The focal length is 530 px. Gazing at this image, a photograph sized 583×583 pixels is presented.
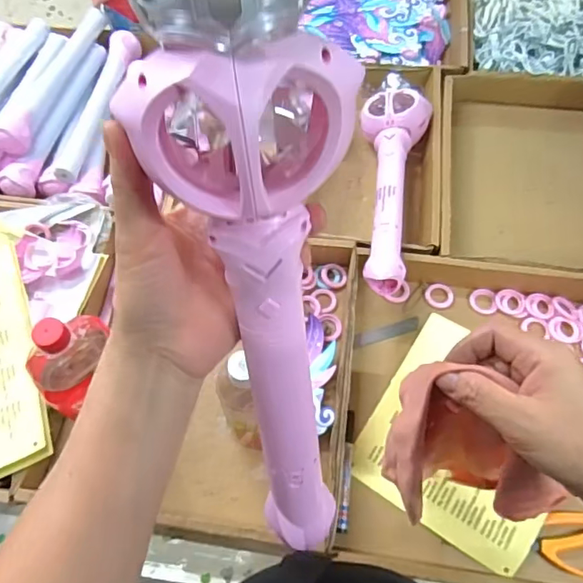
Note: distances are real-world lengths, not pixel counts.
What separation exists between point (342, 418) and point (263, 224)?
417 millimetres

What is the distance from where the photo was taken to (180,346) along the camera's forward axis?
0.274m

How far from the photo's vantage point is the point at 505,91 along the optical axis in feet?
2.837

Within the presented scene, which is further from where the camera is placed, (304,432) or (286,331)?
(304,432)

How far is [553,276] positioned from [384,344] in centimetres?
23.2

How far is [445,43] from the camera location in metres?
0.943

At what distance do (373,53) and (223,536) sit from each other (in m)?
0.769

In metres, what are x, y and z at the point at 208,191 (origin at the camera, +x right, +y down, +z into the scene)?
(-0.035, -0.042, 0.220)

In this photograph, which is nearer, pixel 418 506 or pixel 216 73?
pixel 216 73

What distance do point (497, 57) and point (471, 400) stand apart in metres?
0.733

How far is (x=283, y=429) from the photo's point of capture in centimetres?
32.7

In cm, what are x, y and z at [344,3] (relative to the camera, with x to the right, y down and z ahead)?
(9.4, -51.8, 95.3)

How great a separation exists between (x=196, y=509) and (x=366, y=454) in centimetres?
20.6

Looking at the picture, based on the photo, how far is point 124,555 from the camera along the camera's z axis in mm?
286

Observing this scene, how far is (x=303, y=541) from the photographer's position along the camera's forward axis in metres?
0.379

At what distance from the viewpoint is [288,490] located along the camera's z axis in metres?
0.355

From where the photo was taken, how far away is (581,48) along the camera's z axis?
0.855 m

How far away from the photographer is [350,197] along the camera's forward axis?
2.699ft

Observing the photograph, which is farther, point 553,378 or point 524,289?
point 524,289

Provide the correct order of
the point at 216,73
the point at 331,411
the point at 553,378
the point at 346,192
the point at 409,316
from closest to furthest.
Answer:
the point at 216,73
the point at 553,378
the point at 331,411
the point at 409,316
the point at 346,192

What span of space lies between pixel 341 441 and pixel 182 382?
0.352 meters

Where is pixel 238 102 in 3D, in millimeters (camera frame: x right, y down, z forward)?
(-20, -69, 193)

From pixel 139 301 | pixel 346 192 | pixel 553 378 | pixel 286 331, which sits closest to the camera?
pixel 139 301
